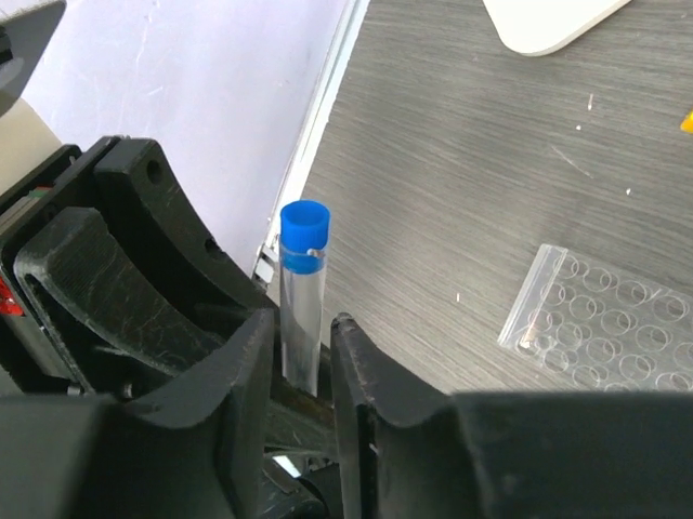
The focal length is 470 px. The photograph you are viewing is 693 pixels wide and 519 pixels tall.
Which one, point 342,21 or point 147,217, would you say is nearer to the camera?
point 147,217

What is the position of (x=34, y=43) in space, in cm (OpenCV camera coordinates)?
(-7.5, -5.2, 10.7)

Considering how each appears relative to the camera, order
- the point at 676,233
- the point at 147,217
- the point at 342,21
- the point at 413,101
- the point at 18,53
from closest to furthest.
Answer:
the point at 18,53, the point at 147,217, the point at 676,233, the point at 413,101, the point at 342,21

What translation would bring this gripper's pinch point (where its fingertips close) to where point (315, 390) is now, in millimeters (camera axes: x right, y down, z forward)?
(5, 26, 12)

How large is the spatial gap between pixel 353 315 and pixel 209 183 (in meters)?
0.23

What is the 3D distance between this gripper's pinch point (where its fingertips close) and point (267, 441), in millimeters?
47

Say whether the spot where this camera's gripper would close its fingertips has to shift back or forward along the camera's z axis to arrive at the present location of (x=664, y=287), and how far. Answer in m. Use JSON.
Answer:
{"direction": "forward", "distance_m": 0.146}

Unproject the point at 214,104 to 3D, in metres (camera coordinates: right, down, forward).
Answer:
(-0.142, -0.167, 0.495)

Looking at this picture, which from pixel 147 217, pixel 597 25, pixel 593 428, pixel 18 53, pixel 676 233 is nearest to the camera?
pixel 593 428

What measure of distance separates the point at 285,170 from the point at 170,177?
1.479 ft

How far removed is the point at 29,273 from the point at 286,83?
18.90 inches

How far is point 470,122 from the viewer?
0.39 meters

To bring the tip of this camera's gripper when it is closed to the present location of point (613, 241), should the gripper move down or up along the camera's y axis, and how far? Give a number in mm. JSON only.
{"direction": "up", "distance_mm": 31}

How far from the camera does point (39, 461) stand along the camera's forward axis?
1.17 inches

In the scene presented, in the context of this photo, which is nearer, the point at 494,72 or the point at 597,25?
the point at 597,25

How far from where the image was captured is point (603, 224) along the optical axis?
12.62 inches

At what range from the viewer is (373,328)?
1.455 feet

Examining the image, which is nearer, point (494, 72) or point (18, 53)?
point (18, 53)

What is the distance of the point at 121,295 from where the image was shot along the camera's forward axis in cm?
11.7

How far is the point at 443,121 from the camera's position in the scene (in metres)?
0.40

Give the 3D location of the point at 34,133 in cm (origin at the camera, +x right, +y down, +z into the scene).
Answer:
(-8.9, -3.6, 12.6)

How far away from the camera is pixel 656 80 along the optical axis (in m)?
0.30

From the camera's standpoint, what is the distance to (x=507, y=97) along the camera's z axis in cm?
36.8

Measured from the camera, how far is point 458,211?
39.1 cm

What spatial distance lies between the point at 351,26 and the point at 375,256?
0.24 m

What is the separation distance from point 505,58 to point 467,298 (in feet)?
0.62

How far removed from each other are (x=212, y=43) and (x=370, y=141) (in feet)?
0.62
